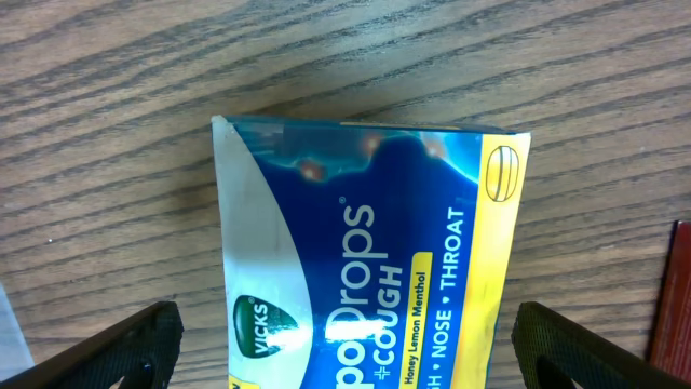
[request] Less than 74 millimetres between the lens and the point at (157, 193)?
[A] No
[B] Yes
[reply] [A] No
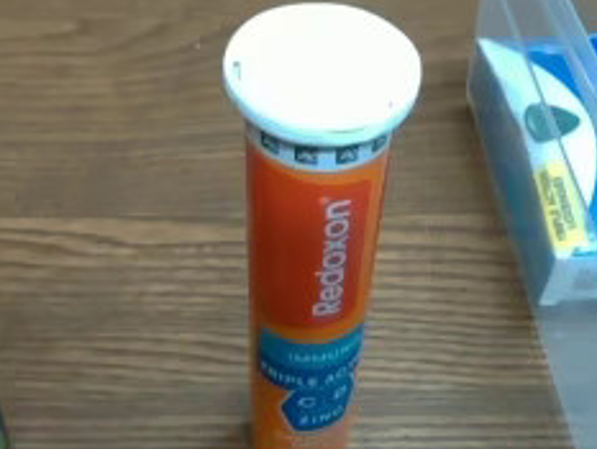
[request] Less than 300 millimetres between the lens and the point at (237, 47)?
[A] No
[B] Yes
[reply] [B] Yes
